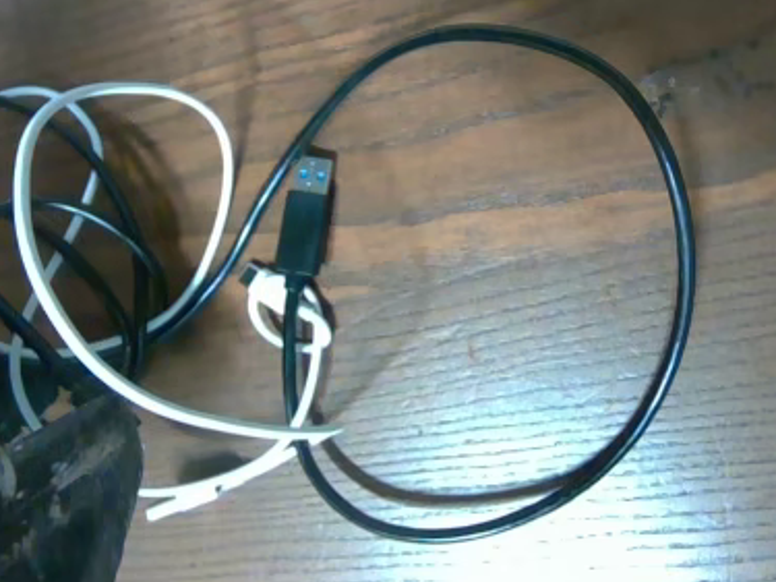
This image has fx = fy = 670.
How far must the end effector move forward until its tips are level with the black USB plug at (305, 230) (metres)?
0.131
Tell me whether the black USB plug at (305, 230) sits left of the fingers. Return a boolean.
True
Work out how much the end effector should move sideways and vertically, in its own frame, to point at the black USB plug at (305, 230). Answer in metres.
left 0.053 / down 0.027
